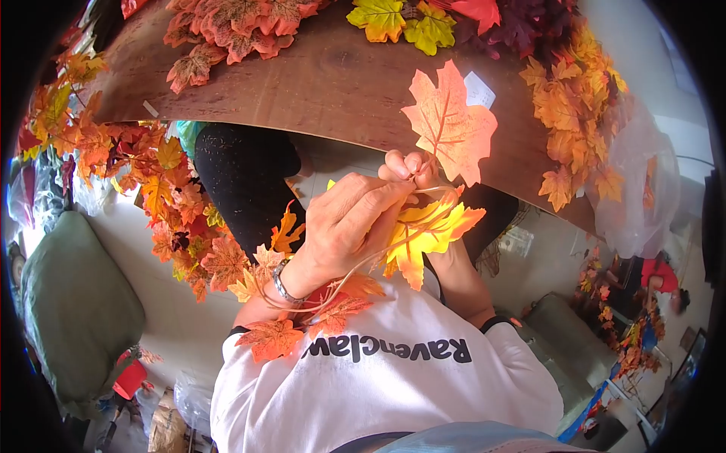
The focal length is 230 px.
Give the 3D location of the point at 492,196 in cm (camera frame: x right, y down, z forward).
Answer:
(25.6, -6.3, 41.6)

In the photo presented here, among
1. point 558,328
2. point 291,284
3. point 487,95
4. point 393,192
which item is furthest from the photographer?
point 558,328

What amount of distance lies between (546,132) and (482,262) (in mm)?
733

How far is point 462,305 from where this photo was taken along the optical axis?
1.088ft

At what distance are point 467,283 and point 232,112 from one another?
0.421m

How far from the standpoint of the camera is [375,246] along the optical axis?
199 millimetres

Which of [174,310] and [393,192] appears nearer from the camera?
[393,192]

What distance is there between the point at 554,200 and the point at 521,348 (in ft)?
1.102

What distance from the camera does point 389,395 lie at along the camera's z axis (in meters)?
0.172

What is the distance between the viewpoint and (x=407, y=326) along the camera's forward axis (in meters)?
0.243

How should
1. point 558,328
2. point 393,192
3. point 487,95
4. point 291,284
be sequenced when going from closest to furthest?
point 393,192 < point 291,284 < point 487,95 < point 558,328

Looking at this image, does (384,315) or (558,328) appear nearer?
(384,315)

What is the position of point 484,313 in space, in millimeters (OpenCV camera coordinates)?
(205, 147, 342)

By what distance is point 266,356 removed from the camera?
19.8 cm

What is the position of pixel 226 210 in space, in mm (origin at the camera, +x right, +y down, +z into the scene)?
(-210, -27, 308)

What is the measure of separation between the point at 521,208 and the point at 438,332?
95.4cm

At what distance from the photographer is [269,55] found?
248 mm

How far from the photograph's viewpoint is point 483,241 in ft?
1.489

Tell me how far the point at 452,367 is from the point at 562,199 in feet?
1.359

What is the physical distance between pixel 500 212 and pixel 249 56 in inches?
21.53

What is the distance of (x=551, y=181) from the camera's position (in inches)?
14.44

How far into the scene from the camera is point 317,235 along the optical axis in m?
0.173

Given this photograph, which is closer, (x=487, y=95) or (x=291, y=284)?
(x=291, y=284)
